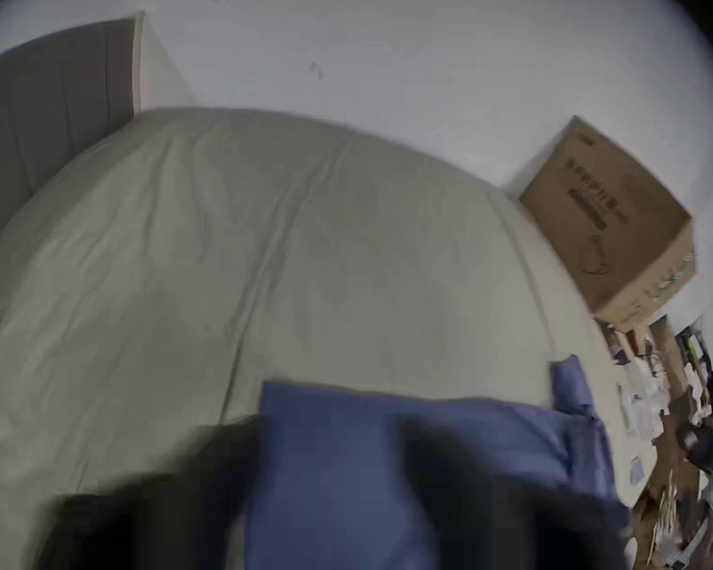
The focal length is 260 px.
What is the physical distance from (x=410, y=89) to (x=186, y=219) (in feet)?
2.44

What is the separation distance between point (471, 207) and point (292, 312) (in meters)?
0.55

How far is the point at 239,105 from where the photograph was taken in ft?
2.05

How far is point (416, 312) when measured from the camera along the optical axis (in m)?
0.29

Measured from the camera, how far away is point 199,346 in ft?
0.61

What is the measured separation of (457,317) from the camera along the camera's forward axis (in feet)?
1.03

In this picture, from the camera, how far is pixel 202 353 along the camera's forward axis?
0.600ft

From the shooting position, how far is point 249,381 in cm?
18.4

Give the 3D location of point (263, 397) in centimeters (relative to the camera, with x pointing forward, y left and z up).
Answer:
(17.7, 7.1, -8.6)

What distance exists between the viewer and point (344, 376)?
0.21m

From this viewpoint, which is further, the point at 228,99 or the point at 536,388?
the point at 228,99

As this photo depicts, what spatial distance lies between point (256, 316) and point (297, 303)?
1.67 inches

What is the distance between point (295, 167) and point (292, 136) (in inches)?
6.96

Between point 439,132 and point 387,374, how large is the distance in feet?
2.75

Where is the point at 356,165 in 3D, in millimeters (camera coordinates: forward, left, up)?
(510, -3, 250)

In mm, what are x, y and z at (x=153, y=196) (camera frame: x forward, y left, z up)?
(277, 280, 134)

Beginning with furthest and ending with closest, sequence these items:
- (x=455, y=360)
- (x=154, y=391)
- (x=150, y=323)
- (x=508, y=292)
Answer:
(x=508, y=292), (x=455, y=360), (x=150, y=323), (x=154, y=391)

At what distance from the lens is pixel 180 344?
7.04 inches

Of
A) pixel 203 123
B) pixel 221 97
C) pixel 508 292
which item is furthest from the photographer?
pixel 221 97

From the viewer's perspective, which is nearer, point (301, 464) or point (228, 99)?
point (301, 464)

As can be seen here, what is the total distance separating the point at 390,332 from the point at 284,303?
11.1 centimetres

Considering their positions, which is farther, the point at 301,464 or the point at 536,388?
the point at 536,388

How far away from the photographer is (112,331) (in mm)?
158
